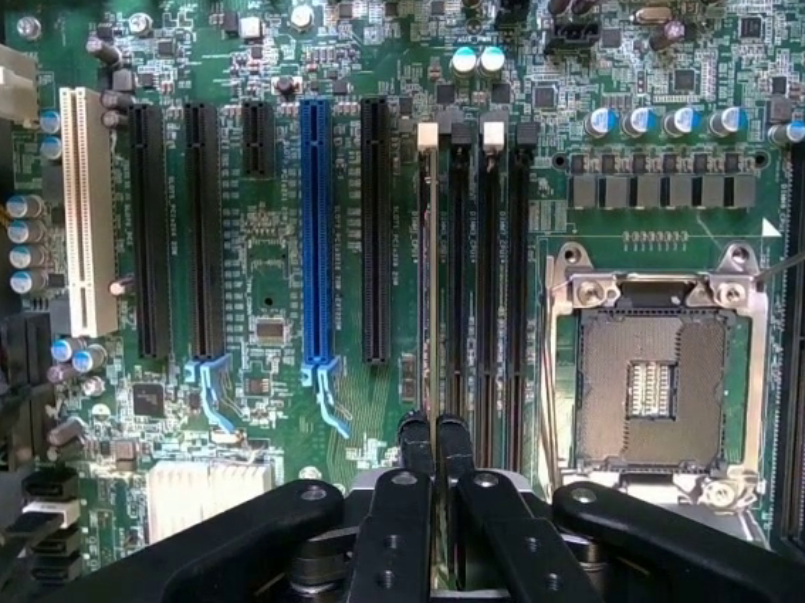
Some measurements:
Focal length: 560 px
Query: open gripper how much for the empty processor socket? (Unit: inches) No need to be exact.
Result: 2 in
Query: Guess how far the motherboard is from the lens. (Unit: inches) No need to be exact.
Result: 8 in
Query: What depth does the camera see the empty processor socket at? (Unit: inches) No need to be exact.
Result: 8 in
